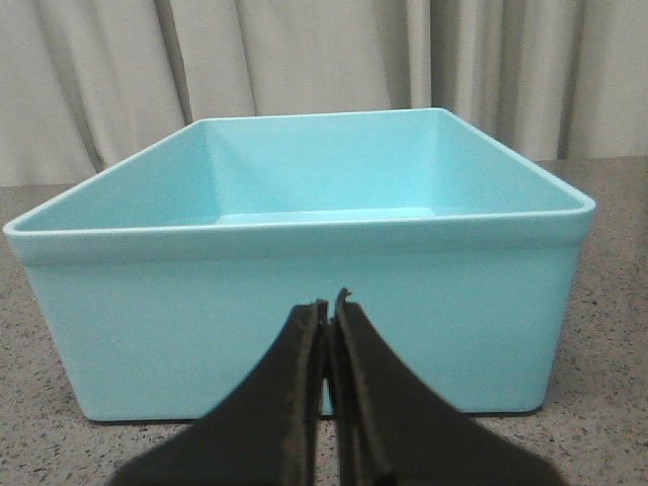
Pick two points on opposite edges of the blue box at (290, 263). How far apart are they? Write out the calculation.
Physical span ≈ 22.0 cm
Edge pixels: (26, 269), (576, 257)
Span in the image = sqrt((576 - 26)^2 + (269 - 257)^2) = 550 px
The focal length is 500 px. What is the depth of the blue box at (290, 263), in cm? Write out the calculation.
Depth = focal length * physical span / span in the image = 500 * 22.0 / 550 = 20.0 cm
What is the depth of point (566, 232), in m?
0.190
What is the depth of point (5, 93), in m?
0.649
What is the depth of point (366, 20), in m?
0.622
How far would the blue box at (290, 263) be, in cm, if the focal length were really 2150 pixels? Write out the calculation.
Depth = focal length * physical span / span in the image = 2150 * 22.0 / 550 = 86.0 cm
